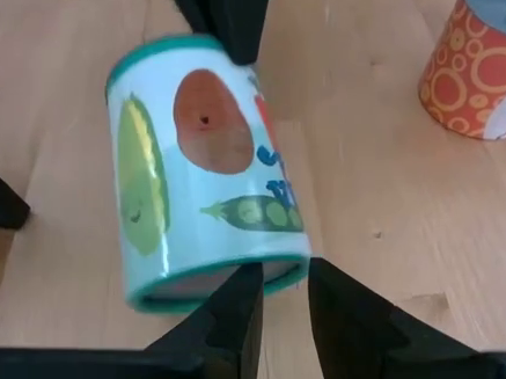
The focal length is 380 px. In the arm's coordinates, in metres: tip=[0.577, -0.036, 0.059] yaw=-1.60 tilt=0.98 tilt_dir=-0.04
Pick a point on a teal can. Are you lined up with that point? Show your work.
Teal can: pixel (211, 219)
Spot straight below the gripper: (283, 272)
Gap right in the picture ≈ -0.020 m
Gap up in the picture ≈ 0.008 m
Picture right, in the arm's axes = (cos(yaw), sin(yaw)) = (cos(-1.60), sin(-1.60)) = (-0.029, -1.000)
Picture up, in the arm's axes = (-sin(yaw), cos(yaw)) = (1.000, -0.029)
Move = gap right × picture right + gap up × picture up = -0.020 × (-0.029, -1.000) + 0.008 × (1.000, -0.029) = (0.009, 0.020) m
Goal = tip + move = (0.577, -0.036) + (0.009, 0.020) = (0.586, -0.016) m
Length of the move = √(0.009² + 0.020²) = 0.022 m
Lined up (within 0.02 m)? 0.022 ≥ 0.02, so no
